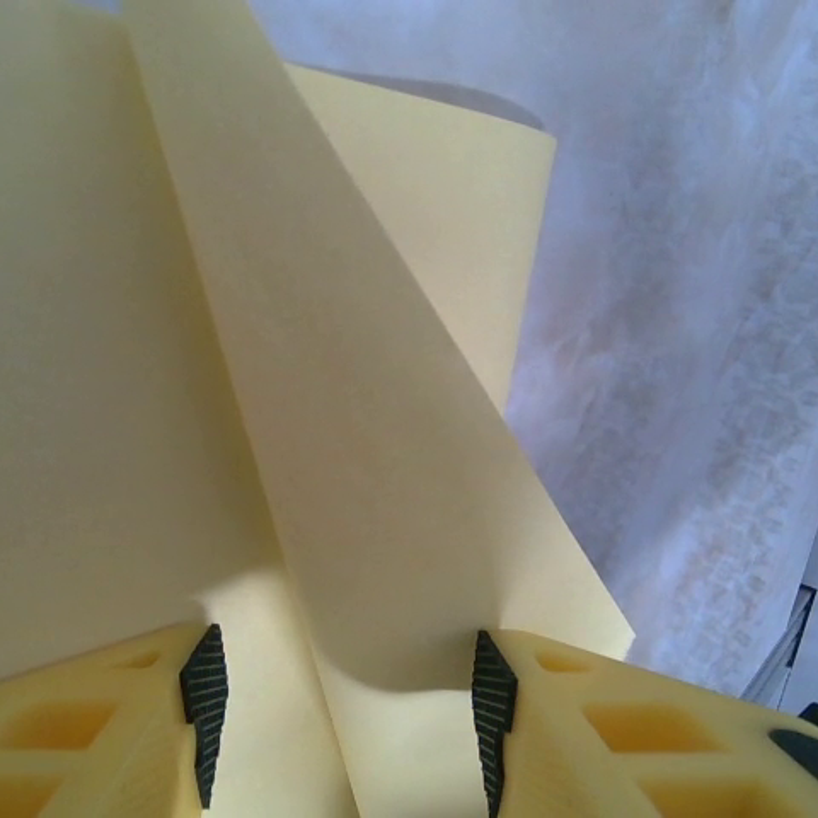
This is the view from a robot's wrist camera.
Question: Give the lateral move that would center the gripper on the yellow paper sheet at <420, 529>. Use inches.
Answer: 0.4 inches right

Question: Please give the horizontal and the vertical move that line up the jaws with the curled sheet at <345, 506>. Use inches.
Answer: 0.0 inches left / 0.9 inches up

